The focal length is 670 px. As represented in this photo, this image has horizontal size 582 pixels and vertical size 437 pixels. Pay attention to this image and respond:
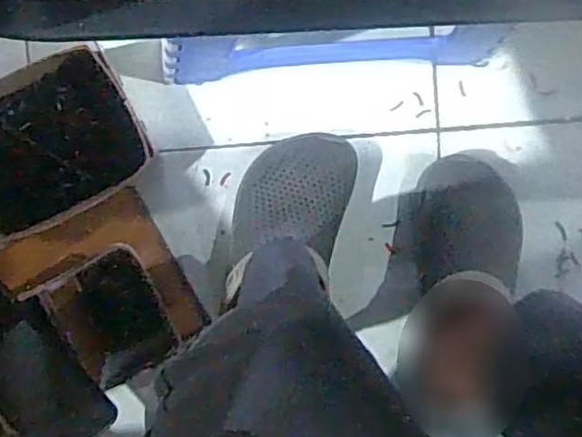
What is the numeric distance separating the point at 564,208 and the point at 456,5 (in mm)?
425

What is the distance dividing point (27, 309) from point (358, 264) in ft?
1.048

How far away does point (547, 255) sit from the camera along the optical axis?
27.32 inches

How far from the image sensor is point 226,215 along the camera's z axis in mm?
667

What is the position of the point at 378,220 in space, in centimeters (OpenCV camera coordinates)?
(8.8, 0.1, 68.2)

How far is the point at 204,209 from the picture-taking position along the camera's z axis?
26.22 inches

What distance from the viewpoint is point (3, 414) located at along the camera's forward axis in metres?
0.598

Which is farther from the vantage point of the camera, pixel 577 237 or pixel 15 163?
pixel 577 237

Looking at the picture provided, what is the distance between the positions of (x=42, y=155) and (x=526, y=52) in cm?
48.6

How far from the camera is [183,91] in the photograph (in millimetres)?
650

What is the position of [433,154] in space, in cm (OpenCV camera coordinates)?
(14.3, -6.5, 67.9)

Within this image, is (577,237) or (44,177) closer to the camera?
(44,177)

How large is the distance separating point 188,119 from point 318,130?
0.131 m

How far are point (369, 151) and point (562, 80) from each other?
0.208 meters

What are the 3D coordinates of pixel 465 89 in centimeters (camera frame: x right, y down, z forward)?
(17.4, -13.0, 67.1)

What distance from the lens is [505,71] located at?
2.211ft

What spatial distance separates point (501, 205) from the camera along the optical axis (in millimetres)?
670

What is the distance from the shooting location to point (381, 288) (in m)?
0.691

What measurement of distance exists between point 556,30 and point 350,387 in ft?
1.337

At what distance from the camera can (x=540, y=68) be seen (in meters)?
0.673
